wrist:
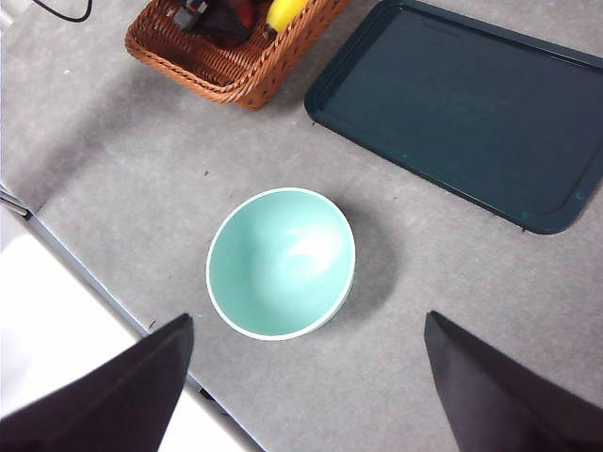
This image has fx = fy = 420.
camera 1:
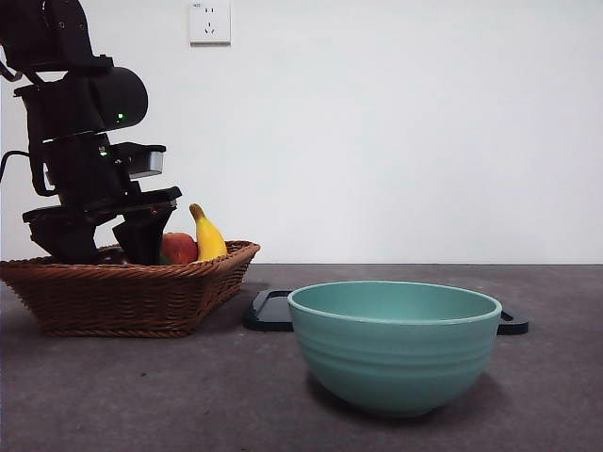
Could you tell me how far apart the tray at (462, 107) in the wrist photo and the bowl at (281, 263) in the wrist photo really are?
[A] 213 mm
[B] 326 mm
A
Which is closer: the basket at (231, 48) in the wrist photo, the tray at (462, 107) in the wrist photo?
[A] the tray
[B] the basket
A
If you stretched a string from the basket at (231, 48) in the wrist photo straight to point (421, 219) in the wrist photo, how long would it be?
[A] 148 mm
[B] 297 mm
B
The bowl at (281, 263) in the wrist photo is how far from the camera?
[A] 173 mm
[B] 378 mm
B
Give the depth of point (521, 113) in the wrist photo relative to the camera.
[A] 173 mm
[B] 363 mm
B
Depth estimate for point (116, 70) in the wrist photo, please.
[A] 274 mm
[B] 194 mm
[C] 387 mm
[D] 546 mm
D
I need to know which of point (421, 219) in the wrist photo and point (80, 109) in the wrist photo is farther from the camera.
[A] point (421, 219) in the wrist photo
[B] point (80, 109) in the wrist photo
B
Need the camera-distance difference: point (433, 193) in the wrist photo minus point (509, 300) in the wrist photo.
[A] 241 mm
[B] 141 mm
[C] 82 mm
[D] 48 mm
D
